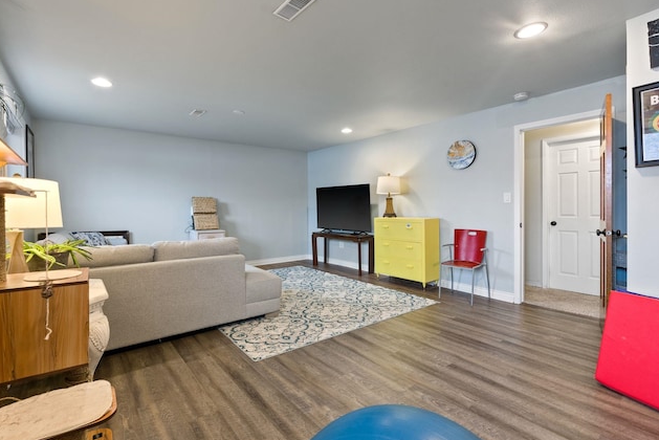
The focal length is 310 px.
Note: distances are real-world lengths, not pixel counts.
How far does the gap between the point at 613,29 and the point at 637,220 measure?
4.34 feet

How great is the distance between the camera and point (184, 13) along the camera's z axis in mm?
1963

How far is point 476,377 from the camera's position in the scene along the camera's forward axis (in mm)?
2088

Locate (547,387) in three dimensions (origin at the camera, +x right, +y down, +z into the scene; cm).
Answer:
(137, 105, 197)

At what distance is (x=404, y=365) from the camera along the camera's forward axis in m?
2.27

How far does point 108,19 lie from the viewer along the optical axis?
202 cm

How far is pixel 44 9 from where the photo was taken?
1916 mm

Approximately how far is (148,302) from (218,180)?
3621 mm

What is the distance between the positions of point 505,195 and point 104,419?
13.4ft

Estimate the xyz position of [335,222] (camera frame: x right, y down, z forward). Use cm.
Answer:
(12, 5, 590)

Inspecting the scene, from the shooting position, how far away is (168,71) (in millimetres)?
2791

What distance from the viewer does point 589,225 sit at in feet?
13.1

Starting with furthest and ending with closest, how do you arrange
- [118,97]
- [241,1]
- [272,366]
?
[118,97]
[272,366]
[241,1]

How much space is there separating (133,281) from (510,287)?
12.9 ft

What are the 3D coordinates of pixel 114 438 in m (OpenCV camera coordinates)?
(-1.06, 1.08, 1.55)

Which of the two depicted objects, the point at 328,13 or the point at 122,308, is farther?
the point at 122,308

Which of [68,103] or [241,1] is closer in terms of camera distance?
[241,1]

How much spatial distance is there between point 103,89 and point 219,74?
1.34 meters

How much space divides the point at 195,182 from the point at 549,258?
571 centimetres

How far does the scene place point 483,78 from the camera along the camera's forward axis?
2.95 m

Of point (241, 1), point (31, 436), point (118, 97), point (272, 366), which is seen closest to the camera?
point (31, 436)

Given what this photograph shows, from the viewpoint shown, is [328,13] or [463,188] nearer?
[328,13]

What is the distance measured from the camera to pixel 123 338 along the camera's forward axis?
245cm
